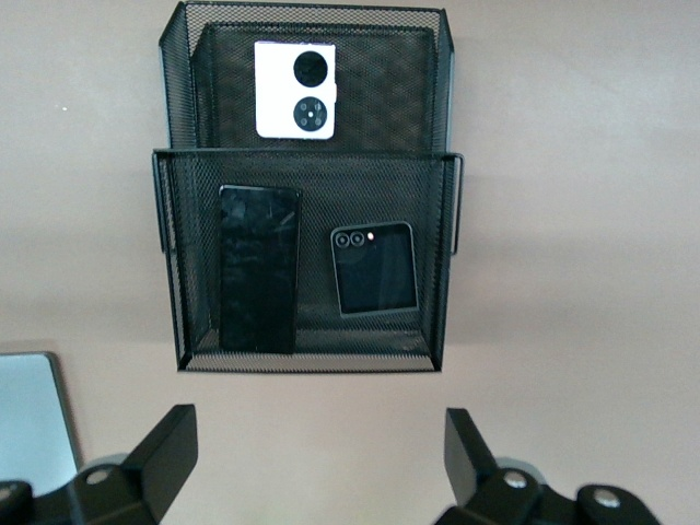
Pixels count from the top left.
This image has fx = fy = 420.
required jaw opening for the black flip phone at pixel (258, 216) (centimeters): 6.7
